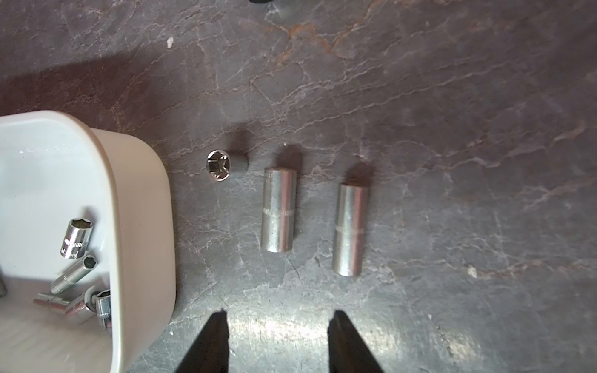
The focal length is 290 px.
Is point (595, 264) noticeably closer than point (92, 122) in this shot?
Yes

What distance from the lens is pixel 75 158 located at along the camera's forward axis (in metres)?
0.226

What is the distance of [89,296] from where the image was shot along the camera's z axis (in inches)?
8.45

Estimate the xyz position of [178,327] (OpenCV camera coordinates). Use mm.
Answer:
(-91, 98, 215)

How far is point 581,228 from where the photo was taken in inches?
6.01

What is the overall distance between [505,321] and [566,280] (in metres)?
0.034

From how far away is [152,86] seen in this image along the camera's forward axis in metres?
0.203

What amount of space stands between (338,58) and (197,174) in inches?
4.68

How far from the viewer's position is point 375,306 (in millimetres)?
179

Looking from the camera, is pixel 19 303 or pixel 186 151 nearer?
pixel 186 151

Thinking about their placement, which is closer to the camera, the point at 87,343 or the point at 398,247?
the point at 398,247

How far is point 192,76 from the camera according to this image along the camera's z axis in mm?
194

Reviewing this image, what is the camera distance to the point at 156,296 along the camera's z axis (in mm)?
178

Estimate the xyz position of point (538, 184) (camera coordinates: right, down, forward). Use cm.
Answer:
(11.9, -0.2, 15.5)

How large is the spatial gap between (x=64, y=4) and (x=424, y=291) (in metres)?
0.339

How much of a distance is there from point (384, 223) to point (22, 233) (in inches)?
12.49

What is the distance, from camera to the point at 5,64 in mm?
242

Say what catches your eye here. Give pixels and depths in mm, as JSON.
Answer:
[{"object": "slate table", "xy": [489, 93], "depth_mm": 155}]
